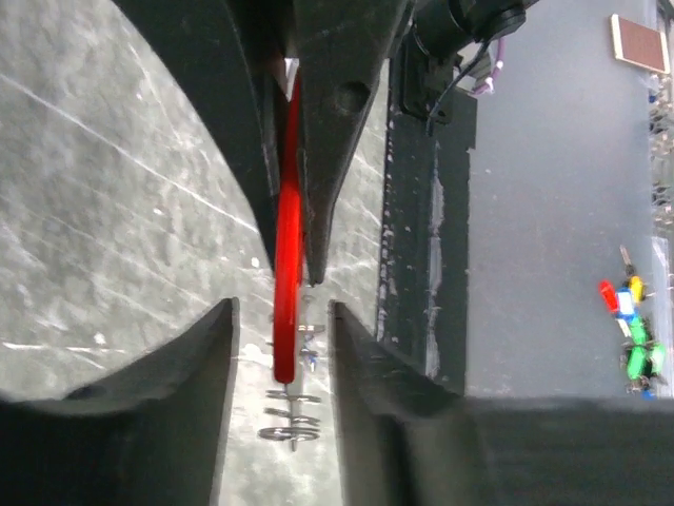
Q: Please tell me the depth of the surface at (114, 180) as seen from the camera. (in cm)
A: 35.5 cm
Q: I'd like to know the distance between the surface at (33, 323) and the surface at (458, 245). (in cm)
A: 42.1 cm
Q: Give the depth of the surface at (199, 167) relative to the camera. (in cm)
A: 39.1 cm
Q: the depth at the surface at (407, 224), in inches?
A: 19.5 in
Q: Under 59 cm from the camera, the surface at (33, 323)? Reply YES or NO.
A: YES
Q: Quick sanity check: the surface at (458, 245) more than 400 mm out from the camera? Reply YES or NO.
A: YES
